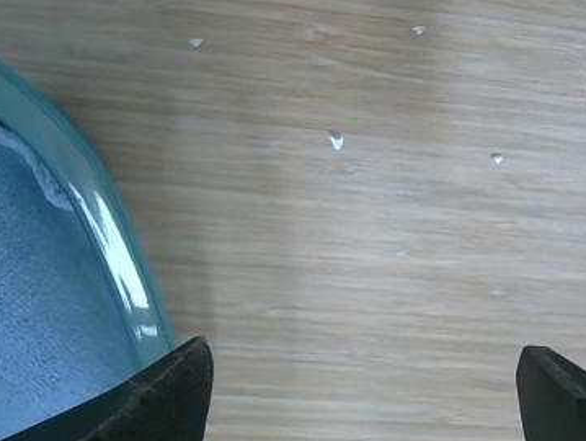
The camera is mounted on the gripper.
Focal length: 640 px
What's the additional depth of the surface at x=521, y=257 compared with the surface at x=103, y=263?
about 7.7 cm
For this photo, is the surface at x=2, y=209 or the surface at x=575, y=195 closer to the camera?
the surface at x=2, y=209
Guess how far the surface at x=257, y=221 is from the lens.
about 27.3 cm
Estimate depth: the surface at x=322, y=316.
about 28.8 cm
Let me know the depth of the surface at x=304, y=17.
about 24.2 cm
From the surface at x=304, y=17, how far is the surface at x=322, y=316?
about 12.6 cm
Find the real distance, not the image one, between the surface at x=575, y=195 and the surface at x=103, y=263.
about 18.8 cm
